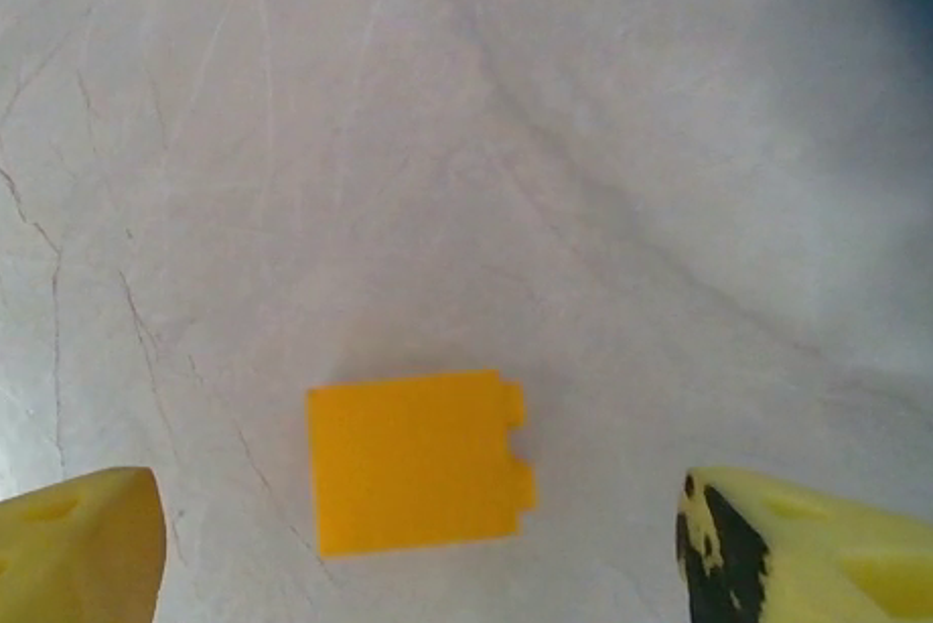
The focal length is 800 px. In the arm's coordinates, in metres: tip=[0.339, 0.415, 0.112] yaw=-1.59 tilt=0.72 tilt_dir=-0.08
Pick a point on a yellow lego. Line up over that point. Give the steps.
Yellow lego: at (414, 465)
Where the gripper would land: (403, 477)
Error right in the image ≈ 0.002 m
Error up in the image ≈ 0.002 m
Image right, in the arm's axes = (cos(yaw), sin(yaw)) = (cos(-1.59), sin(-1.59)) = (-0.019, -1.000)
Image up, in the arm's axes = (-sin(yaw), cos(yaw)) = (1.000, -0.019)
Move = error right · image right + error up · image up = 0.002 · (-0.019, -1.000) + 0.002 · (1.000, -0.019) = (0.002, -0.002) m
Target = tip + move = (0.339, 0.415) + (0.002, -0.002) = (0.341, 0.413) m
Distance to move = √(0.002² + (-0.002)²) = 0.003 m
Lined up before the move (within 0.02 m)? 0.003 < 0.02, so yes
